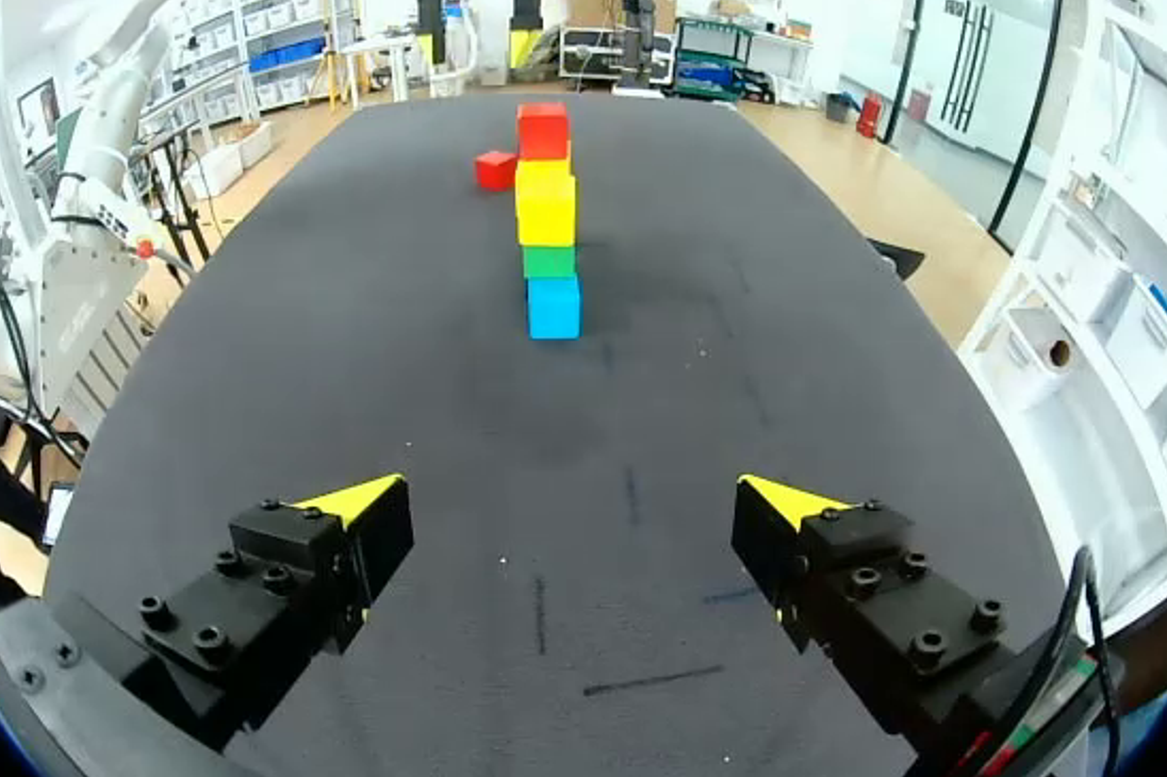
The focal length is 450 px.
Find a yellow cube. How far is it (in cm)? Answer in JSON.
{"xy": [544, 201], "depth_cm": 23.0}
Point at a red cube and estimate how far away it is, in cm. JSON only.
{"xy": [544, 122], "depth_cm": 25.0}
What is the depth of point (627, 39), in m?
2.225
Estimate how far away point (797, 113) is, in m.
3.697
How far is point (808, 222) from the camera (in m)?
0.414
